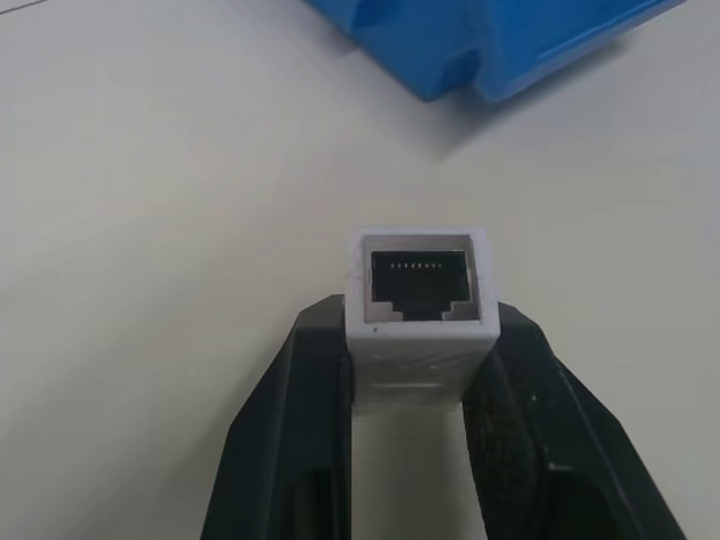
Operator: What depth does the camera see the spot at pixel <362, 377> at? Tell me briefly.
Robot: I'd estimate 8.4 cm.
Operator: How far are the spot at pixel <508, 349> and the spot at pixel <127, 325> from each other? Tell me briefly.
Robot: approx 7.7 cm
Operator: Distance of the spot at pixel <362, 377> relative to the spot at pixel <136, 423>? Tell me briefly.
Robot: Roughly 4.7 cm.
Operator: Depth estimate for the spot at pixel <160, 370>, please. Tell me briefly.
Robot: Estimated at 10.5 cm.
